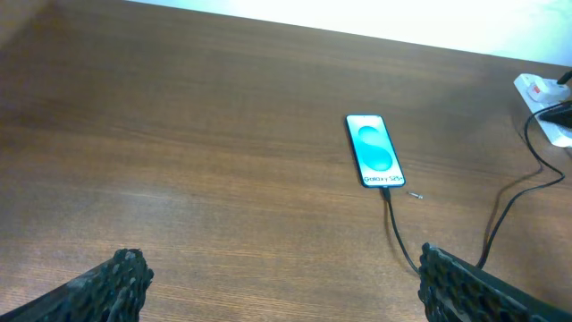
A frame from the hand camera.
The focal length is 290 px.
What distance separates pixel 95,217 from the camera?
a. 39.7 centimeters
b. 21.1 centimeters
a. 39.7 centimeters
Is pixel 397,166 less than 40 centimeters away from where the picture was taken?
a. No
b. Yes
a. No
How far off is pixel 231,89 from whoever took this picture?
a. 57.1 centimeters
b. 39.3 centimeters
a. 57.1 centimeters
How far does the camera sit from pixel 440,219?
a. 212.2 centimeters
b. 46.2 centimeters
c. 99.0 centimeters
b. 46.2 centimeters
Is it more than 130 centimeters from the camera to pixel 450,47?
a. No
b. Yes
a. No
